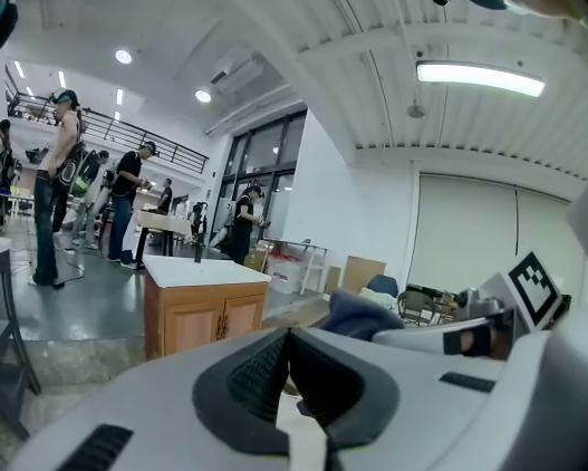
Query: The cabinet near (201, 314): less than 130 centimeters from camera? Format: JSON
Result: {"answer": true}
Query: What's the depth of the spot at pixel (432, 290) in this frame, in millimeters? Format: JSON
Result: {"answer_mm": 2119}
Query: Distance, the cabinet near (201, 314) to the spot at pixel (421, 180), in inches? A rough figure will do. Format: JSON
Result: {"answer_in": 131}
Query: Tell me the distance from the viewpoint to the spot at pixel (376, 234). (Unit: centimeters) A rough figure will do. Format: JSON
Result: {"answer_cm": 259}
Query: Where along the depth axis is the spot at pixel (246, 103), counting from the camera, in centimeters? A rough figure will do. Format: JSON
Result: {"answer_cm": 460}
